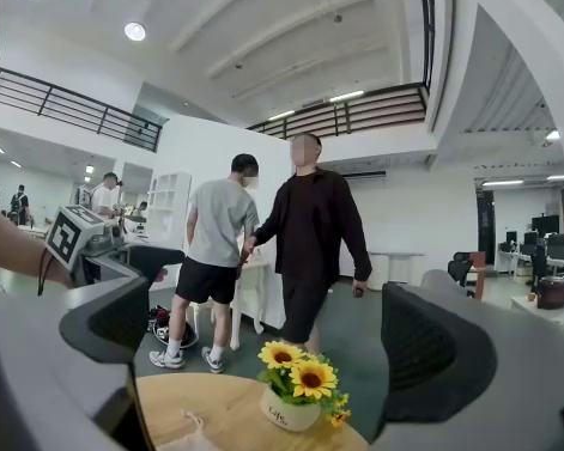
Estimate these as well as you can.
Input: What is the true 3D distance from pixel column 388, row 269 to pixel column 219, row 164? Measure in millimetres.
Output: about 3558 millimetres
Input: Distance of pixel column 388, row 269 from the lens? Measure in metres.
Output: about 3.351 metres
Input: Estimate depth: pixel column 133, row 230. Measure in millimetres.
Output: about 3057 millimetres
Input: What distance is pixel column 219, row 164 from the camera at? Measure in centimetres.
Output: about 236.7 centimetres
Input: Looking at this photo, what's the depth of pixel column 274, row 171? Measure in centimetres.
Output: about 189.8 centimetres
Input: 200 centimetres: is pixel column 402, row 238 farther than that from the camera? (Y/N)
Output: Y
